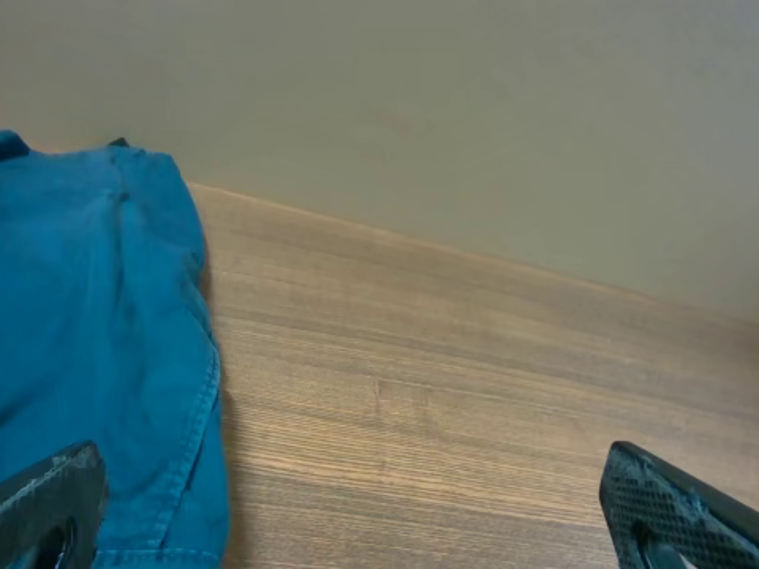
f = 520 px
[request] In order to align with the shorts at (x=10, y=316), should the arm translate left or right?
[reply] left
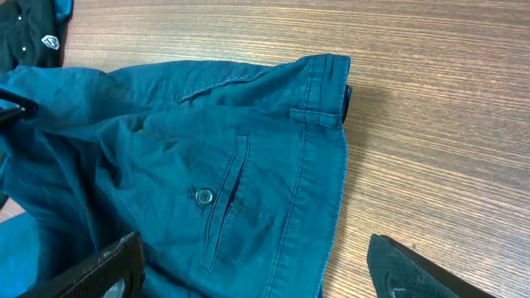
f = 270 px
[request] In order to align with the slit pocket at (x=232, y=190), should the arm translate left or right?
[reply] left
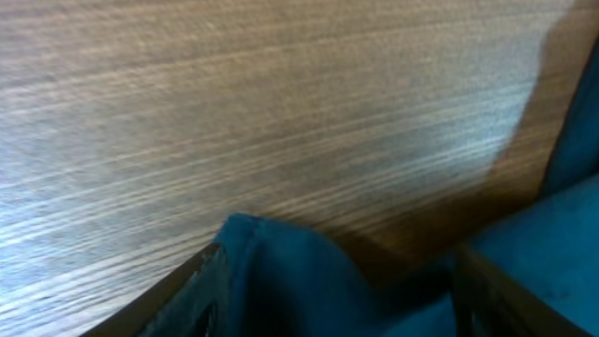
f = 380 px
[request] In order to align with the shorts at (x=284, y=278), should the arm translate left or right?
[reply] left
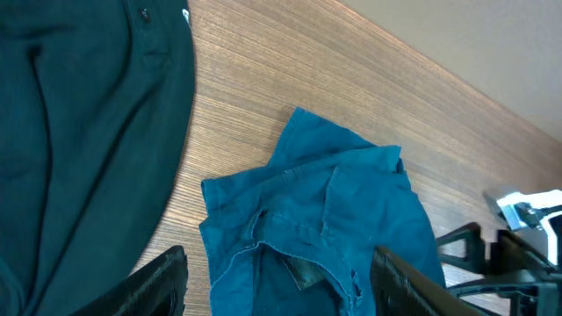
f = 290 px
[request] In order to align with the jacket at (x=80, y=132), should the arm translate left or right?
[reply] left
